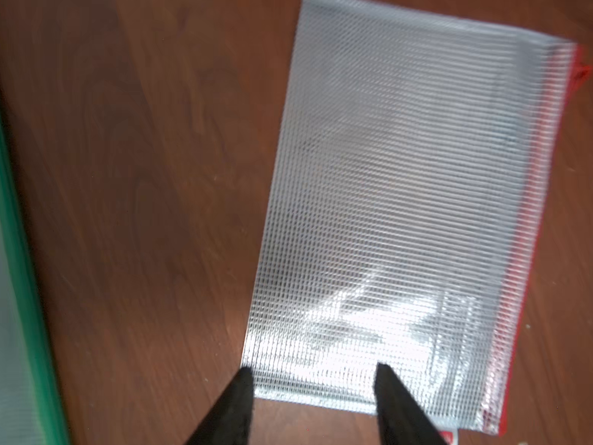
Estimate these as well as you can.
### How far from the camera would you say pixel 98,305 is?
167 mm.

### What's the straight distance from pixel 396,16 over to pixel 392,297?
172 mm.

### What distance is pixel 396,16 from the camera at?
162 mm.

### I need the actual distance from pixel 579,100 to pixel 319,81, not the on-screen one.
178 mm.

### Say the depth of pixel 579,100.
158 mm.

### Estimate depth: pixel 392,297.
160 mm.

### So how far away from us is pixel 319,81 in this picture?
164 mm.

